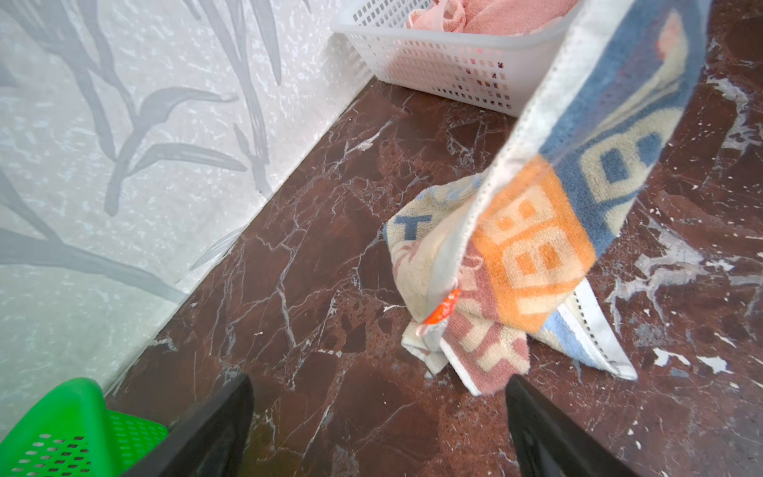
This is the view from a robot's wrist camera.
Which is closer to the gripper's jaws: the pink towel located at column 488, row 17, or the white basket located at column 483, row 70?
the white basket
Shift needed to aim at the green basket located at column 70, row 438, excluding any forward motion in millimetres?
left: 297 mm, down: 189 mm
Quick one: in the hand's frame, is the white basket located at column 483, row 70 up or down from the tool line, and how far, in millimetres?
up: 108 mm
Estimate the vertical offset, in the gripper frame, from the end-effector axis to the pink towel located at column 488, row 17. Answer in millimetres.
up: 165 mm
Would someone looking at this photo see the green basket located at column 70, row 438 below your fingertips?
yes
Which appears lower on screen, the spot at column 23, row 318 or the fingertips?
the fingertips
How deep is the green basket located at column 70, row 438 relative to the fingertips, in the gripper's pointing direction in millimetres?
roughly 91 mm
